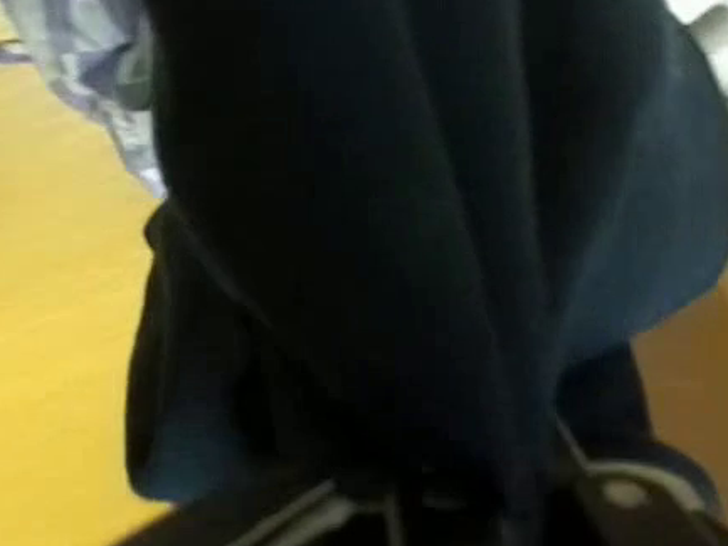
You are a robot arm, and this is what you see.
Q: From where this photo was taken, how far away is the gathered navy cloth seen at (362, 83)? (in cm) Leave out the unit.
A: 12
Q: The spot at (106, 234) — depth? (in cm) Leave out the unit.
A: 48
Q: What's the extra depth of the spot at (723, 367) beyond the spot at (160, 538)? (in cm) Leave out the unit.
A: 37
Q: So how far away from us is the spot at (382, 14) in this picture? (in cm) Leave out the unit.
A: 12
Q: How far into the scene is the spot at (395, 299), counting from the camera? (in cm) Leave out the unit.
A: 13
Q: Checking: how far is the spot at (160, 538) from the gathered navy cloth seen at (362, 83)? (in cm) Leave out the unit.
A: 5
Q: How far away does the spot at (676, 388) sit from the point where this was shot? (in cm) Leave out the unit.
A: 47
